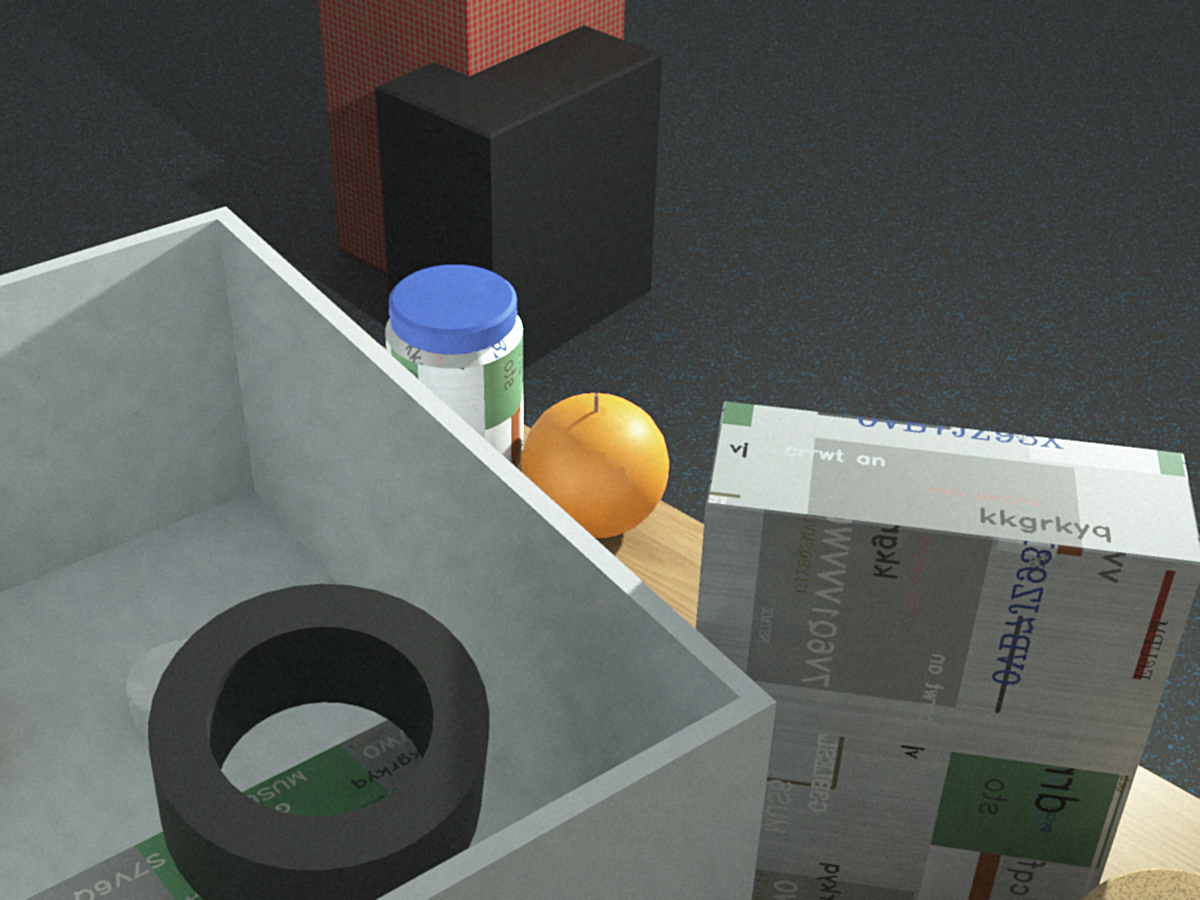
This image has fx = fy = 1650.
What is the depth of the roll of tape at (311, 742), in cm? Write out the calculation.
Physical span ≈ 11.2 cm
Endpoints: (148, 742), (487, 742)
Span in pixels = 487 - 148 = 339 px
Depth = focal length · physical span / span in pixels = 1650 · 11.2 / 339 = 54.5 cm
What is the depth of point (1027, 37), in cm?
310.3
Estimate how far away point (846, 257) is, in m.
2.452
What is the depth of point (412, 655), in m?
0.582
